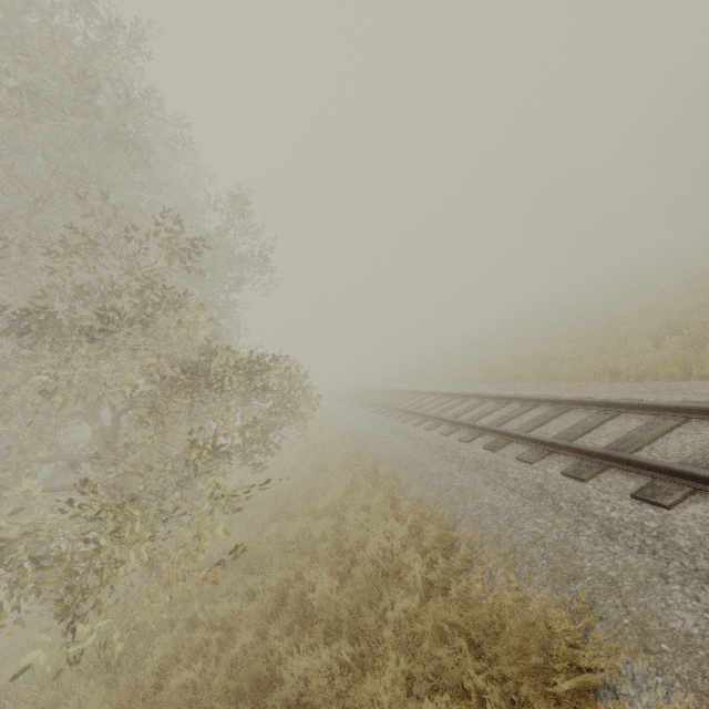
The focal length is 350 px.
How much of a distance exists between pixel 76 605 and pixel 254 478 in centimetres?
1079

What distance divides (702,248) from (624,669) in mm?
34987

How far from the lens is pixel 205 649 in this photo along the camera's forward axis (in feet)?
17.6

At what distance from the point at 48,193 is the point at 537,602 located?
1004 cm

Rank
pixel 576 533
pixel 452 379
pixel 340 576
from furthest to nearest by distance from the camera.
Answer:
pixel 452 379 > pixel 340 576 > pixel 576 533

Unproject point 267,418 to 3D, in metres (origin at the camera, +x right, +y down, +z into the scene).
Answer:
(-2.45, 1.79, 9.98)

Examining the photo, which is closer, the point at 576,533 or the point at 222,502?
the point at 576,533

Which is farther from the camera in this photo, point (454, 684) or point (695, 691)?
point (454, 684)

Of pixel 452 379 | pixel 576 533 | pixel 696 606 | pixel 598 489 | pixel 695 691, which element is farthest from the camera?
pixel 452 379

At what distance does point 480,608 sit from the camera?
3752 mm

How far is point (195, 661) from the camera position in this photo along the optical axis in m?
5.25

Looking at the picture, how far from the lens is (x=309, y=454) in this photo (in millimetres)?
14695

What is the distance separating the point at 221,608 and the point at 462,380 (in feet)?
43.4

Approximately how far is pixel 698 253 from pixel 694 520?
30588 millimetres

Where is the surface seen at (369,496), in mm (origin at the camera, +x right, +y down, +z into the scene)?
(356, 3391, 8445)

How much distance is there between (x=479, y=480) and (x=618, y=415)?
2675mm

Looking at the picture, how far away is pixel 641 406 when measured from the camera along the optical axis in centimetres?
580

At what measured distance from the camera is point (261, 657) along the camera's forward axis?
187 inches

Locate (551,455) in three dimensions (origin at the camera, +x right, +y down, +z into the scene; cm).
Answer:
(326, 168, 588)

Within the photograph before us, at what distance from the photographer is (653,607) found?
3014 mm

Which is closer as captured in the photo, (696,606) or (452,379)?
(696,606)

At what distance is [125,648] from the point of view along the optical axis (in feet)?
20.0
